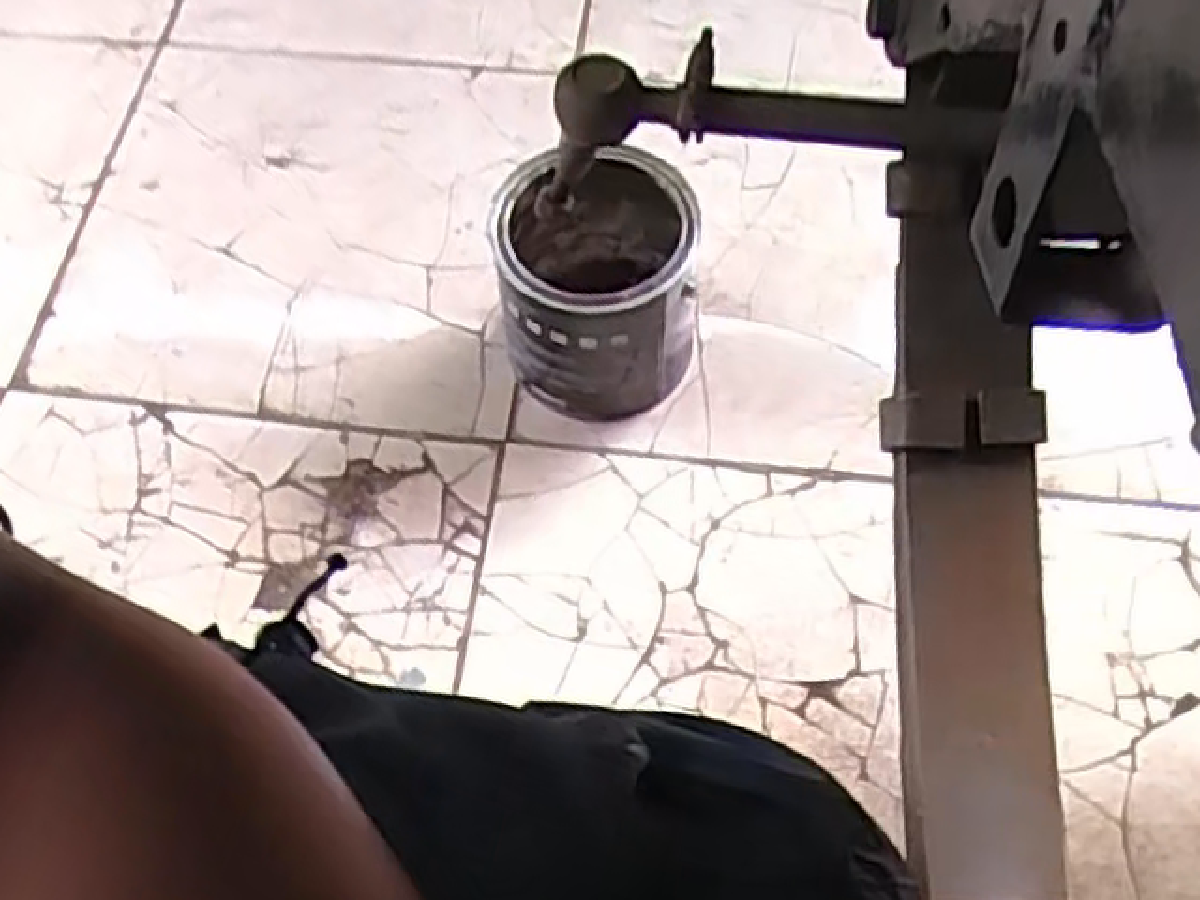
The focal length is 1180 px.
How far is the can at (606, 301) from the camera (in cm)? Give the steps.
Endpoints: (602, 147), (602, 421)
True size ≈ 20.6 cm
Apparent size = 421 − 147 = 274 px
Depth = focal length × true size ÷ apparent size = 1180 × 20.6 ÷ 274 = 88.7 cm
